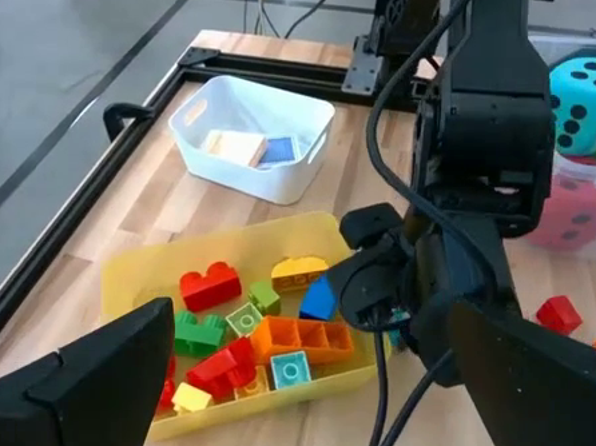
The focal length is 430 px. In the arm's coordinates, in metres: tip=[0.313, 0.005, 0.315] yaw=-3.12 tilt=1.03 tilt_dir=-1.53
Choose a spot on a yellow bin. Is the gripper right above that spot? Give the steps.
Yellow bin: pixel (142, 273)
Going straight down, the gripper lands: below the picture
Gap right in the picture ≈ -0.168 m
Gap up in the picture ≈ 0.218 m
Picture right, in the arm's axes = (cos(yaw), sin(yaw)) = (cos(-3.12), sin(-3.12)) = (-1.000, -0.022)
Picture up, in the arm's axes = (-sin(yaw), cos(yaw)) = (0.022, -1.000)
Move = gap right · picture right + gap up · picture up = -0.168 · (-1.000, -0.022) + 0.218 · (0.022, -1.000) = (0.173, -0.214) m
New position = tip + move = (0.313, 0.005) + (0.173, -0.214) = (0.486, -0.209) m
Length of the move = √(0.173² + (-0.214)²) = 0.275 m
Lined up (within 0.02 m)? 0.275 ≥ 0.02, so no
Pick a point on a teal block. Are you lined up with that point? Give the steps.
Teal block: pixel (290, 367)
Going straight down, the gripper lands: below the picture
Gap right in the picture ≈ -0.005 m
Gap up in the picture ≈ 0.102 m
Picture right, in the arm's axes = (cos(yaw), sin(yaw)) = (cos(-3.12), sin(-3.12)) = (-1.000, -0.022)
Picture up, in the arm's axes = (-sin(yaw), cos(yaw)) = (0.022, -1.000)
Move = gap right · picture right + gap up · picture up = -0.005 · (-1.000, -0.022) + 0.102 · (0.022, -1.000) = (0.007, -0.102) m
New position = tip + move = (0.313, 0.005) + (0.007, -0.102) = (0.320, -0.097) m
Length of the move = √(0.007² + (-0.102)²) = 0.102 m
Lined up (within 0.02 m)? 0.102 ≥ 0.02, so no
